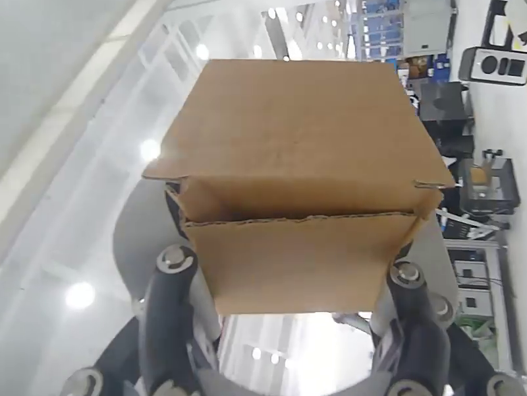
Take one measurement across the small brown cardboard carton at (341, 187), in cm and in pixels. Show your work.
Actual size ≈ 7.6 cm
Edge pixels: (166, 187), (441, 187)
Size in pixels = 441 - 166 = 275 px
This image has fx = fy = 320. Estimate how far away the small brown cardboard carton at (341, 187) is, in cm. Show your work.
Distance = focal length · actual size / size in pixels = 320 · 7.6 / 275 = 8.8 cm
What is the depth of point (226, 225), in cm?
9.1
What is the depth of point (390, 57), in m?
6.083
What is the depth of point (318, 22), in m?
7.218
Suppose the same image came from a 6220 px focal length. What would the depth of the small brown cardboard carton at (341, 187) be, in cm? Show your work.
Distance = focal length · actual size / size in pixels = 6220 · 7.6 / 275 = 171.9 cm
